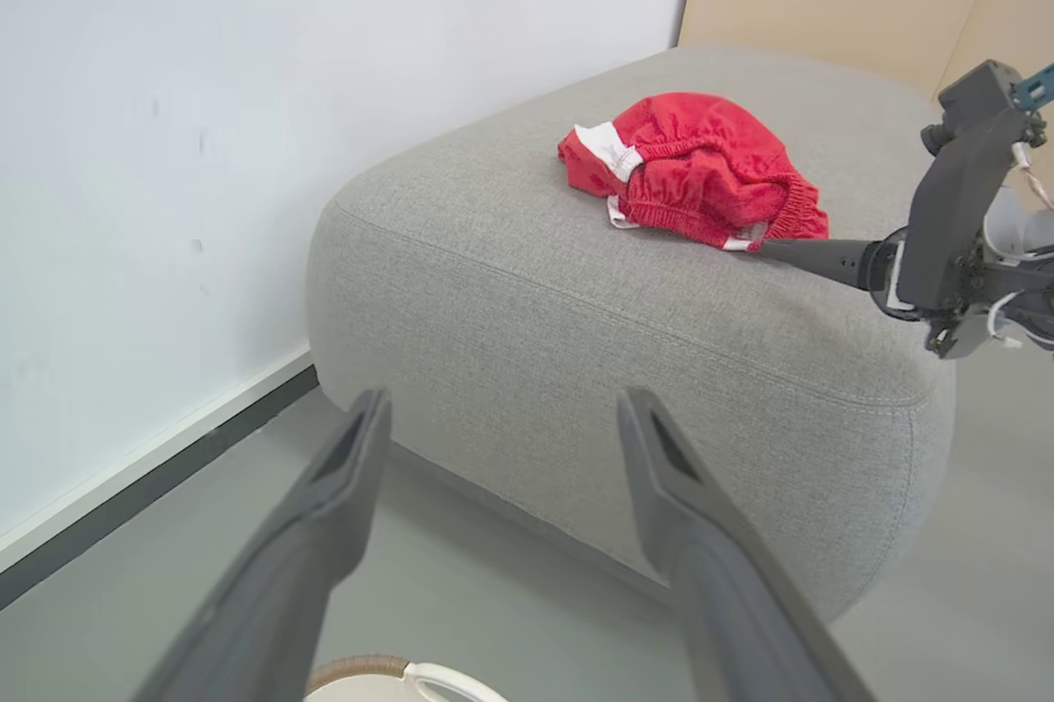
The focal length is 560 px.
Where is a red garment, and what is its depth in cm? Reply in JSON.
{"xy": [684, 163], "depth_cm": 41.3}
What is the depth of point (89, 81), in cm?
42.0
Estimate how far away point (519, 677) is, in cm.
50.7
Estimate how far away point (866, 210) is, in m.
0.49
